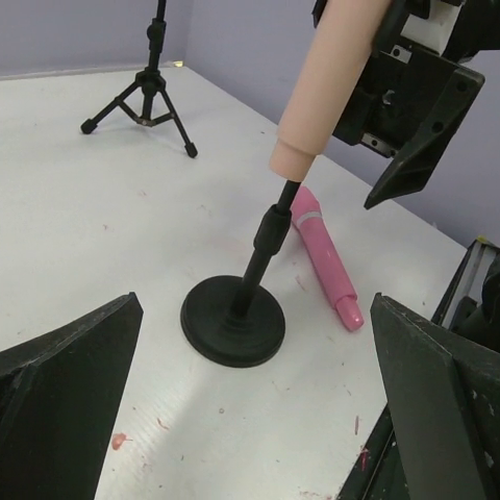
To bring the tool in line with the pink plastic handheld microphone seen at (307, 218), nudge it right.
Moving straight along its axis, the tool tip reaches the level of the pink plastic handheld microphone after 32 cm.
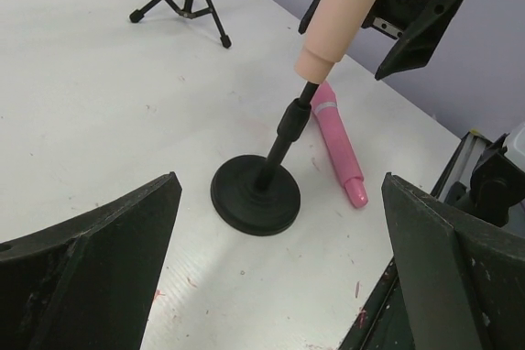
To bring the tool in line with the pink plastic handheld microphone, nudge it right.
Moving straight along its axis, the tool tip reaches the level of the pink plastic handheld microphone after 32 cm.
